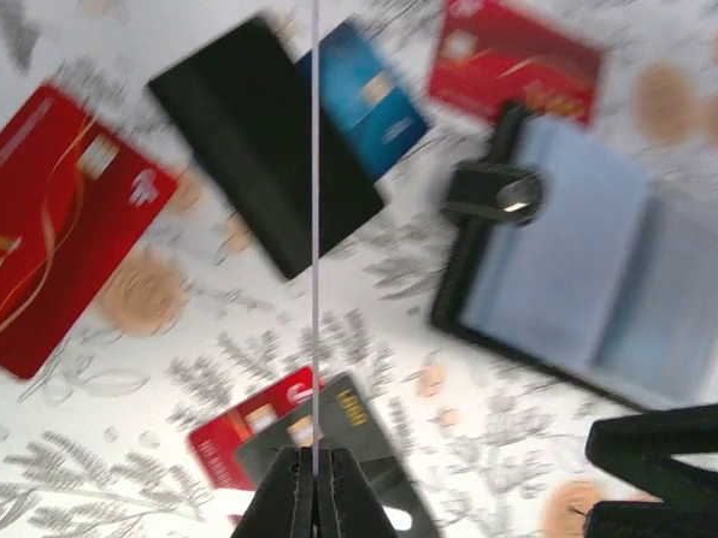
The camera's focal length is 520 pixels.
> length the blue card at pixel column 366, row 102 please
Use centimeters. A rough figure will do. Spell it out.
five centimetres
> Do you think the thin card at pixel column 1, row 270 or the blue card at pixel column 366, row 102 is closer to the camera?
the thin card
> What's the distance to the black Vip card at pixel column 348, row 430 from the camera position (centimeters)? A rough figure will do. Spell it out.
twenty centimetres
